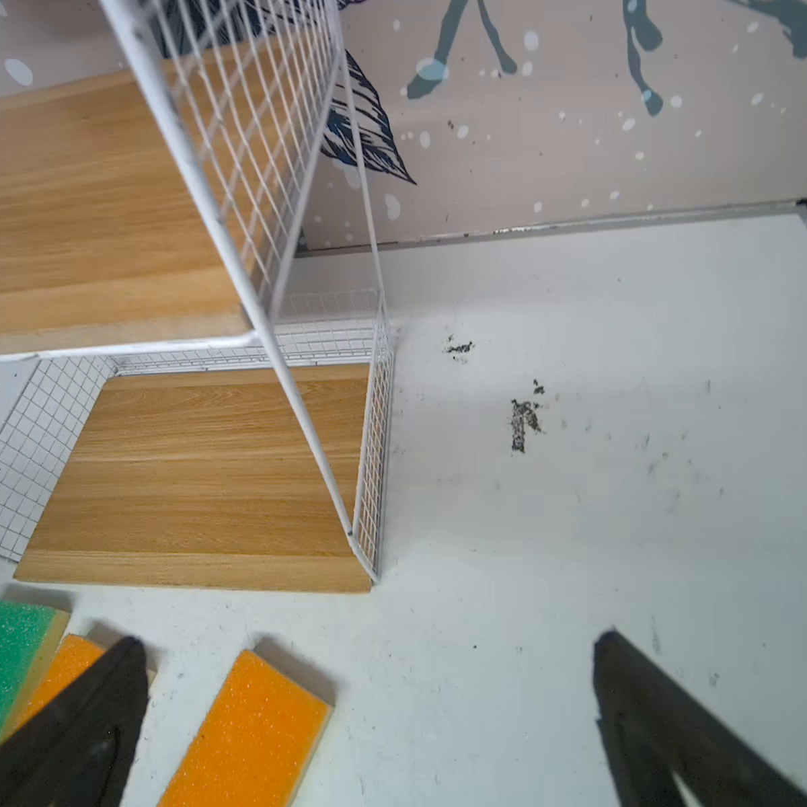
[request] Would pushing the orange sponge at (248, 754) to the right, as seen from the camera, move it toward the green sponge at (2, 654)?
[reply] no
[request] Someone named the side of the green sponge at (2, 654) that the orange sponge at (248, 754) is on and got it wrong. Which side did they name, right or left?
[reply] left
